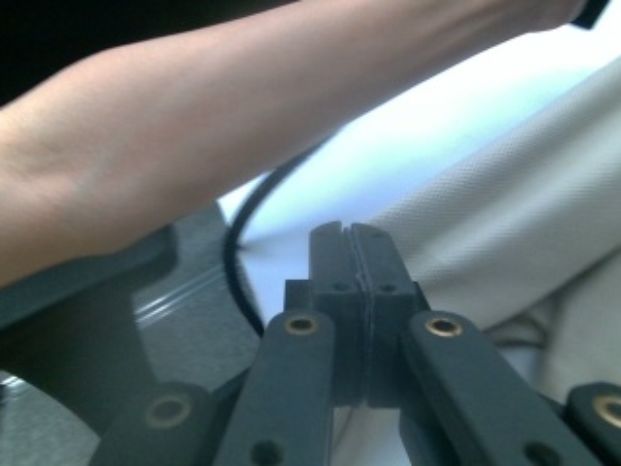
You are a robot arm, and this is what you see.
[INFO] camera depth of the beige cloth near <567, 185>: 0.18 m
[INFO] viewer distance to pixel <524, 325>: 0.21 m
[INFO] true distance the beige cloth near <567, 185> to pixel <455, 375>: 0.15 m
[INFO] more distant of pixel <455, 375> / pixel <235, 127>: pixel <235, 127>
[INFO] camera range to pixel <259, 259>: 0.32 m
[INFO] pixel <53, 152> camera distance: 0.18 m
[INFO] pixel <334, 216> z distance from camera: 0.32 m
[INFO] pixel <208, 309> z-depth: 1.33 m
